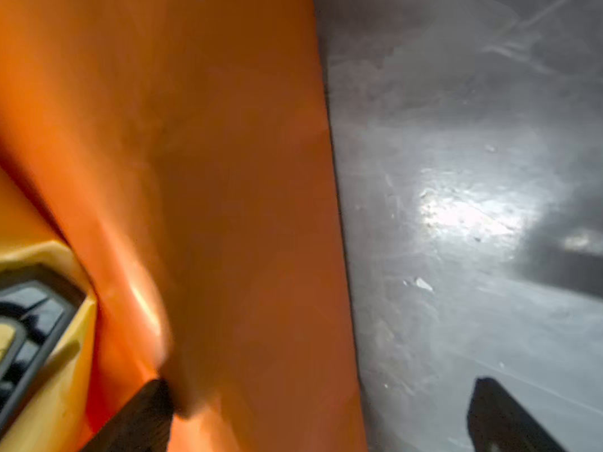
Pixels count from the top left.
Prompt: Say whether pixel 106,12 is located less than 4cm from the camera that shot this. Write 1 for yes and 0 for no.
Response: 0

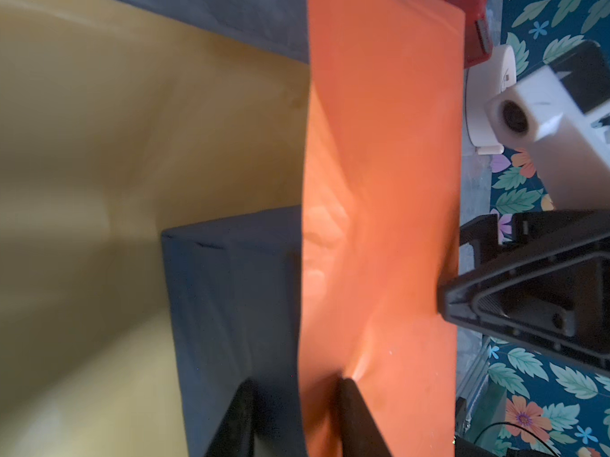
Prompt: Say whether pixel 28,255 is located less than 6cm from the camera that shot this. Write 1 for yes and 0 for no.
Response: 0

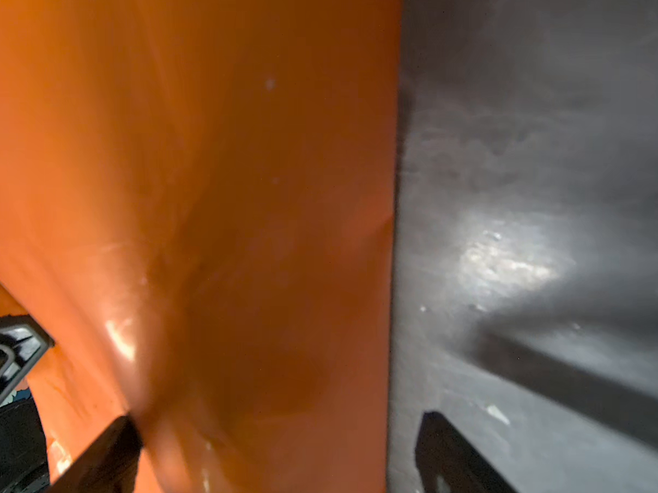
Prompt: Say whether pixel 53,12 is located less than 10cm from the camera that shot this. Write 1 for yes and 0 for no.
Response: 1

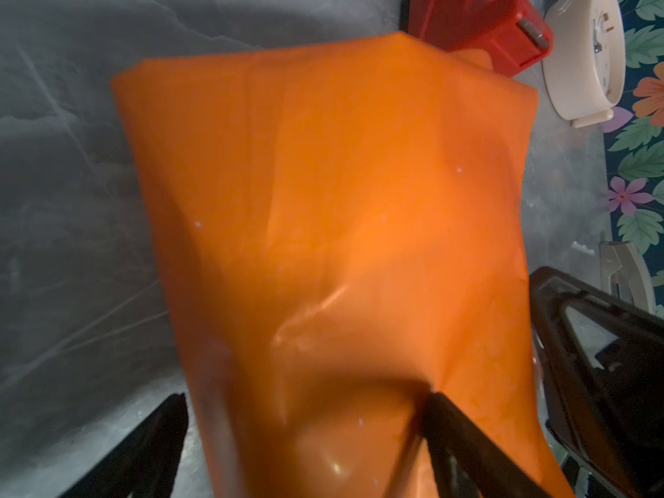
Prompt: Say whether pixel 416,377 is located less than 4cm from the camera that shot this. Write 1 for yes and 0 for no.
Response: 0

